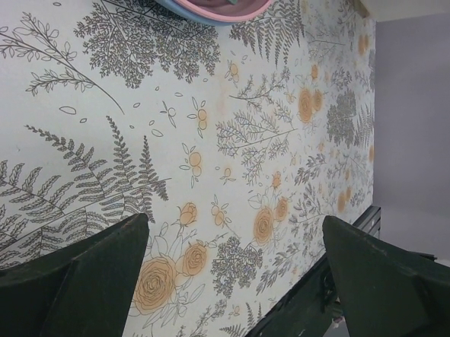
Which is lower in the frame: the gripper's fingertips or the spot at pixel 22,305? the spot at pixel 22,305
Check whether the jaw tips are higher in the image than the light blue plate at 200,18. no
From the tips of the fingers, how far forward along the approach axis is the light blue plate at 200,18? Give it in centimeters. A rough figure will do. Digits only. 12
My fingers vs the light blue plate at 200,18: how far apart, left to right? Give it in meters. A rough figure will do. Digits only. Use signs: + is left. +0.02
